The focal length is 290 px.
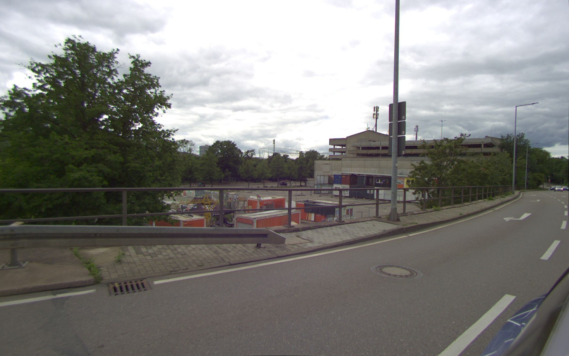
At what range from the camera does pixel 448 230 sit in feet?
30.8

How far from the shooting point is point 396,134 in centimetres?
966

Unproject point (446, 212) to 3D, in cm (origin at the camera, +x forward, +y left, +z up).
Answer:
(1297, -730, -160)

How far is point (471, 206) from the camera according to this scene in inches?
632

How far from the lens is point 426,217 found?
11.1 meters

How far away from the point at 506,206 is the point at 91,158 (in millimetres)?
24186

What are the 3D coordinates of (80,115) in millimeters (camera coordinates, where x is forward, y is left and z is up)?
(15653, 10669, 3024)

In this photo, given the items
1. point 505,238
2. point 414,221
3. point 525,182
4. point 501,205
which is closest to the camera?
point 505,238

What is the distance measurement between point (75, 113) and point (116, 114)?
72.1 inches

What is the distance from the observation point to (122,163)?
16476 mm

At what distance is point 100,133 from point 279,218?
15.0m

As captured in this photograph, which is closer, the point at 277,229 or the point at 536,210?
the point at 536,210

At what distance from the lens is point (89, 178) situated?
12.1 meters

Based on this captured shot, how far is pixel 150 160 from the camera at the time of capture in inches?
636

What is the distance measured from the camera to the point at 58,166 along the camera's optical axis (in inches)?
656

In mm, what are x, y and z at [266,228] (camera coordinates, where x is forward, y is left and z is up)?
(24273, 1131, -4313)

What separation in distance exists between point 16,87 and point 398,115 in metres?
16.9

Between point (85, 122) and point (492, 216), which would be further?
point (85, 122)

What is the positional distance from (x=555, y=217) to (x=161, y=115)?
20878 mm

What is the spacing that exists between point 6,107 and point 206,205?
19.3 metres

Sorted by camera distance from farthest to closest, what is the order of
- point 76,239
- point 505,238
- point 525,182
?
point 525,182 → point 76,239 → point 505,238

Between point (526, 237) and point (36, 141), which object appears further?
point (36, 141)

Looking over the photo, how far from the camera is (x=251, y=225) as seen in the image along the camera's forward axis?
23649 millimetres
